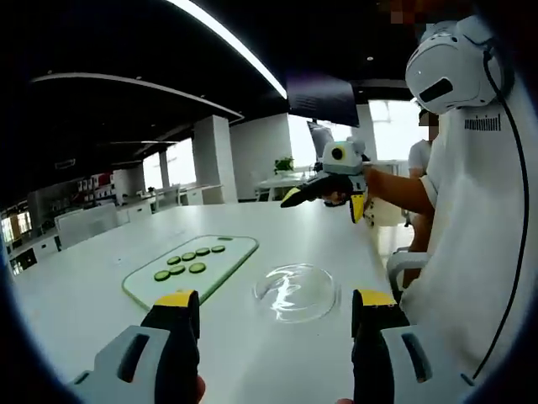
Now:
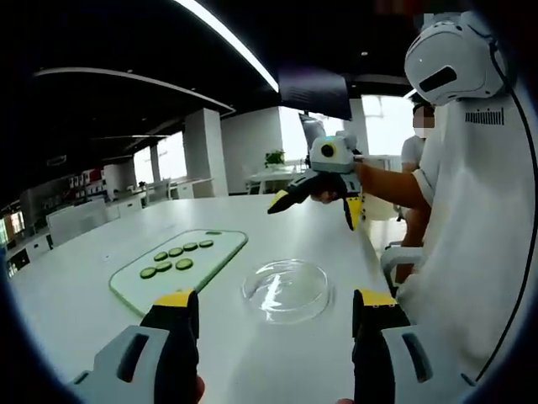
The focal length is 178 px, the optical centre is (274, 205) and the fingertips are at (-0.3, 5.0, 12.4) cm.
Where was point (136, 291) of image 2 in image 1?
[150, 293]
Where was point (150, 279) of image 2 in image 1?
[164, 281]
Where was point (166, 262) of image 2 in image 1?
[180, 265]
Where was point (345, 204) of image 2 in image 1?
[350, 202]
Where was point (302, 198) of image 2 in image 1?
[313, 196]
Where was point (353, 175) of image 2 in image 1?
[361, 176]
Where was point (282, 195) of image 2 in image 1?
[294, 192]
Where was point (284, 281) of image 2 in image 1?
[293, 284]
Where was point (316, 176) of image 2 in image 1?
[327, 177]
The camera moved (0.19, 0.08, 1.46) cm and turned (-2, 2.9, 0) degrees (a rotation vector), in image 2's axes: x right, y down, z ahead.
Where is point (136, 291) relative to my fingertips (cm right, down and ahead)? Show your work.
Match in image 1: (150, 293)
Lens distortion: too large to triangulate
Depth by eye ~ 18.7 cm
Right of the camera ~ -21.2 cm
Down from the camera ~ 13.2 cm
Offset = (right, down, depth) - fingertips = (-21.2, 13.2, 18.7) - (-0.3, 5.0, 12.4) = (-20.9, 8.2, 6.3) cm
Would closing now pinch that exact spot? no
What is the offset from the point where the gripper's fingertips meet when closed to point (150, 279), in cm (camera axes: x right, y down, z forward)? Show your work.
Match in image 1: (164, 281)
Lens distortion: too large to triangulate
Depth by eye ~ 22.3 cm
Right of the camera ~ -20.6 cm
Down from the camera ~ 12.2 cm
Offset = (right, down, depth) - fingertips = (-20.6, 12.2, 22.3) - (-0.3, 5.0, 12.4) = (-20.3, 7.2, 9.9) cm
Would closing now pinch that exact spot? no
